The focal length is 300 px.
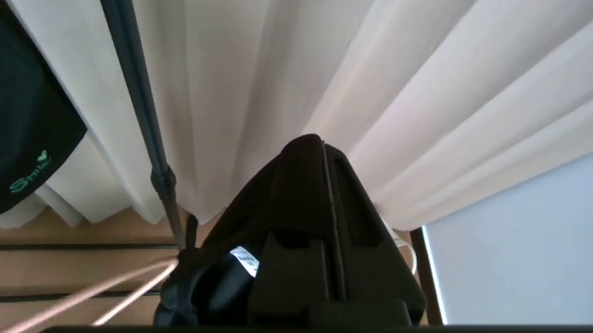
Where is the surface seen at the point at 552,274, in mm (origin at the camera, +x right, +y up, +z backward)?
(697, -288, -812)

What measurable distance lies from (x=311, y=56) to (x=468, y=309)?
1083 millimetres

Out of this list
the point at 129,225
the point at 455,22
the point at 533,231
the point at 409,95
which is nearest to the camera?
the point at 455,22

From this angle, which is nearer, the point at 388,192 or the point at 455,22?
the point at 455,22

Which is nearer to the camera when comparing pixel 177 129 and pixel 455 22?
pixel 455 22

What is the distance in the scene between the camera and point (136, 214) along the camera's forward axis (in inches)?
45.11

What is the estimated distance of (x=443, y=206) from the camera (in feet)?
3.467

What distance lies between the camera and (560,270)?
0.794m

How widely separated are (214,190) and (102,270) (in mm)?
497

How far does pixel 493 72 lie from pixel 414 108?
0.151 metres

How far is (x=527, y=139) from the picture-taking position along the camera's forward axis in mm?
690

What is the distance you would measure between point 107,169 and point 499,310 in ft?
4.247

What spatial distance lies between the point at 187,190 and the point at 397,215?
2.577ft

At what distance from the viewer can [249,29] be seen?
0.497 m

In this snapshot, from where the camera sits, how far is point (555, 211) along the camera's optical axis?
80.0 centimetres

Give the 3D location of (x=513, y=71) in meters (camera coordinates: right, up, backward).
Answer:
(0.388, 0.173, -0.531)

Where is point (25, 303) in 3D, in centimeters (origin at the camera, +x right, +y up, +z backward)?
(-84.7, -42.4, -92.7)

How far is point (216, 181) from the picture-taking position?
92.3 cm

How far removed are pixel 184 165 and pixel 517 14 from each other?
730 millimetres

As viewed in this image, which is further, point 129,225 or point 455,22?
point 129,225

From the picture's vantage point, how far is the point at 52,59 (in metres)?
0.421

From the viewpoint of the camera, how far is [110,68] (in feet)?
1.665

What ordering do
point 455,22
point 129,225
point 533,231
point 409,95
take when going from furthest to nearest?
point 129,225
point 533,231
point 409,95
point 455,22
